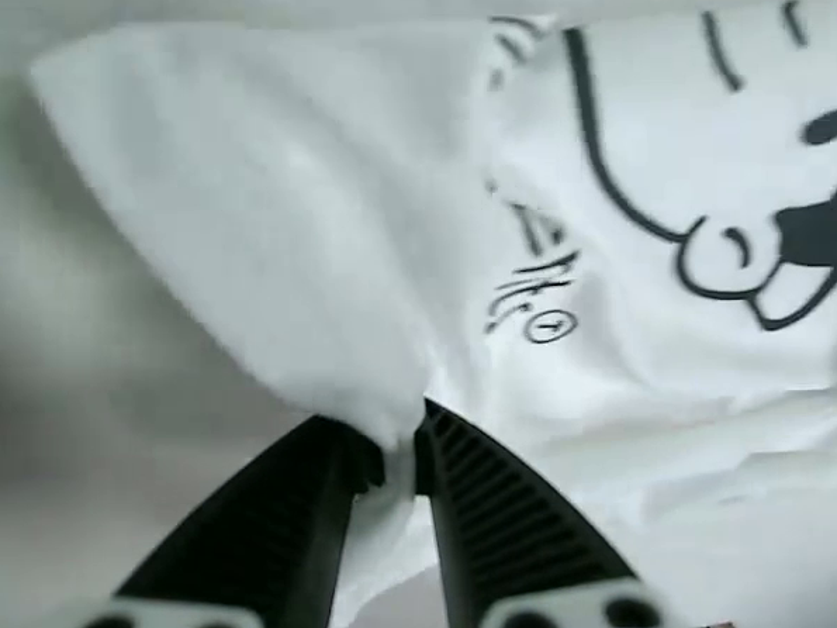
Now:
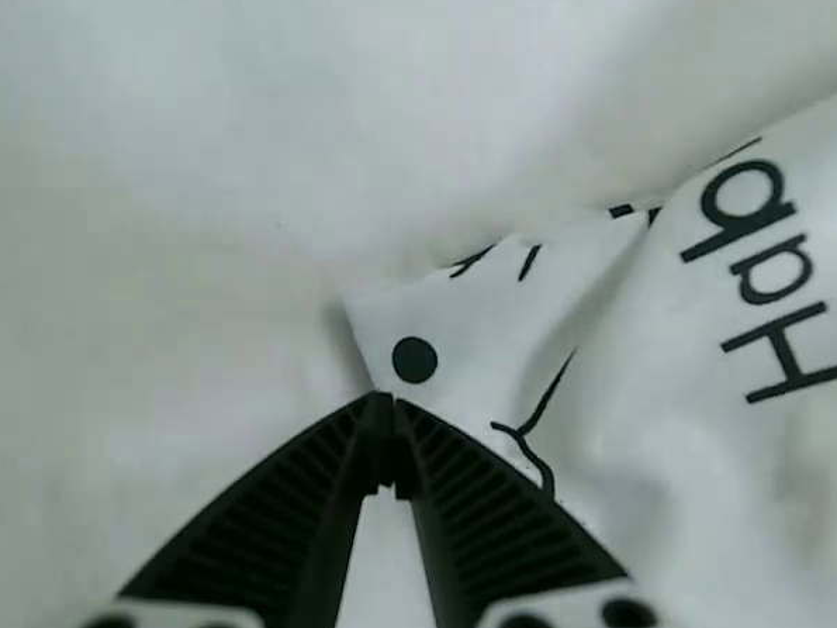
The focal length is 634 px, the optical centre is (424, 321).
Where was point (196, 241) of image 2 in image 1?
out of view
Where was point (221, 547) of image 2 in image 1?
on the gripper
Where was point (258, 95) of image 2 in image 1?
out of view
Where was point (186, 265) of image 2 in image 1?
out of view
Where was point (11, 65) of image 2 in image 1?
out of view
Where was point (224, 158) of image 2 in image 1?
out of view
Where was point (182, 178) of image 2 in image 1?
out of view
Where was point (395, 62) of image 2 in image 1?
out of view
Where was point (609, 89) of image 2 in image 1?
out of view
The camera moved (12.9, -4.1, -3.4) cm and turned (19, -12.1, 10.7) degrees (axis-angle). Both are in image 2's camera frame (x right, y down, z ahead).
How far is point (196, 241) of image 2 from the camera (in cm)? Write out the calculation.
Same point in image 1: out of view, so can't triangulate
Depth ≈ 14.9 cm
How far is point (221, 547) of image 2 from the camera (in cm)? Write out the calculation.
Same point in image 1: it moves with the camera, so can't triangulate
Depth ≈ 8.9 cm
